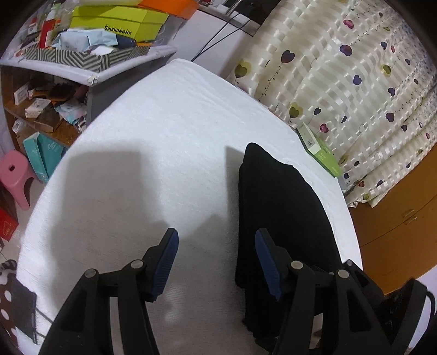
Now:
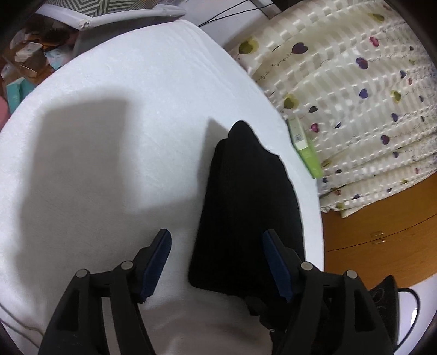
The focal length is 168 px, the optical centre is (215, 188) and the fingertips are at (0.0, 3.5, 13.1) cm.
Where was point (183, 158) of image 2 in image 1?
[215, 186]
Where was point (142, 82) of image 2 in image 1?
[166, 129]
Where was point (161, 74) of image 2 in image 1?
[180, 119]
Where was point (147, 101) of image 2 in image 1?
[176, 144]
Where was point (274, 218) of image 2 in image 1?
[297, 222]
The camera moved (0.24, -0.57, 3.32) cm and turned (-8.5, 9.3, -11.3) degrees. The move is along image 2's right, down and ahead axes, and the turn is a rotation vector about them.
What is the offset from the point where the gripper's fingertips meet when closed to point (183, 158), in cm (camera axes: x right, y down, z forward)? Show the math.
Match in image 1: (215, 186)
Lens distortion: small
With the camera's turn undone = (215, 186) rotated by (8.5, -9.3, 11.3) degrees = (190, 158)
Disparity in x = 190 - 183 = 7 px, too small to triangulate
Depth by eye ≈ 14.7 cm
Right of the camera = (x - centre x) × depth / focal length = (183 - 215) × 14.7 / 168 = -2.8 cm
Down from the camera = (y - centre y) × depth / focal length = (158 - 188) × 14.7 / 168 = -2.6 cm
From the fingertips = (right, down, depth) - fingertips = (-2.8, -2.6, 14.7) - (0.0, 3.5, 13.1) = (-2.8, -6.1, 1.6) cm
Between the fingers? no
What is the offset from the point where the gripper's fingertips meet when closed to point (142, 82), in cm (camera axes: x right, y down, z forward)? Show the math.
Match in image 1: (166, 129)
Lens distortion: too large to triangulate
Depth by eye ≈ 13.2 cm
Right of the camera ≈ -7.3 cm
Down from the camera ≈ -10.6 cm
From the fingertips = (right, down, depth) - fingertips = (-7.3, -10.6, 13.2) - (0.0, 3.5, 13.1) = (-7.3, -14.1, 0.1) cm
Between the fingers? no
